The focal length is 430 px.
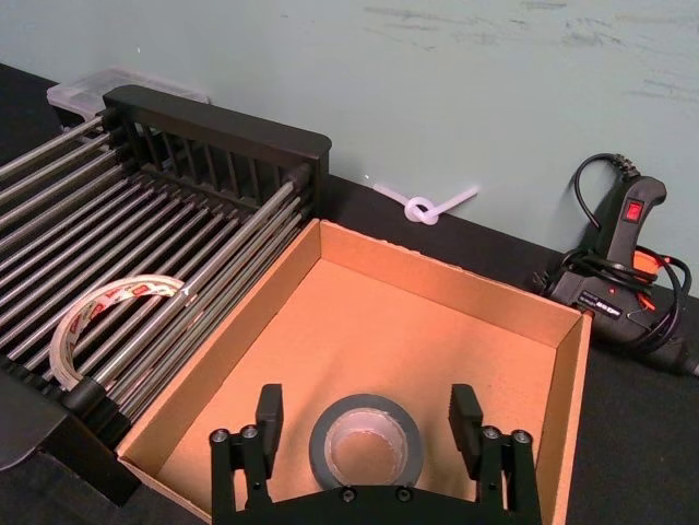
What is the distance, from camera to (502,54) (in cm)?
28.4

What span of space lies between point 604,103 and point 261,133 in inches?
9.21

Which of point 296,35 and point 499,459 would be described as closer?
point 499,459

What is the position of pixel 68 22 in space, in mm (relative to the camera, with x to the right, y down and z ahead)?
(-333, -289, 500)

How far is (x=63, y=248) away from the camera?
346 mm

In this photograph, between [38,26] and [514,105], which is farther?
[38,26]

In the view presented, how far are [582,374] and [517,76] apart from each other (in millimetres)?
197

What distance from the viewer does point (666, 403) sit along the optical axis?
267mm

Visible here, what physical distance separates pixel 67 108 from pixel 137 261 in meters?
0.229

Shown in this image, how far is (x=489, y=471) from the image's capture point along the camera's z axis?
0.145m

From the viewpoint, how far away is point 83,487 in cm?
23.0

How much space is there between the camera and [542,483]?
21.8 cm

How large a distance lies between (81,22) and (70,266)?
0.338m

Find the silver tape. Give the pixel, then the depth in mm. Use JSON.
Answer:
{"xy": [366, 441], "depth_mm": 248}

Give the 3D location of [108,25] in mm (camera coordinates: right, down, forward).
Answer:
(-268, -267, 468)

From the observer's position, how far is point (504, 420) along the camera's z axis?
258 millimetres

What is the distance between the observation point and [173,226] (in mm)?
364

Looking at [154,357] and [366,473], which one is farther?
[366,473]
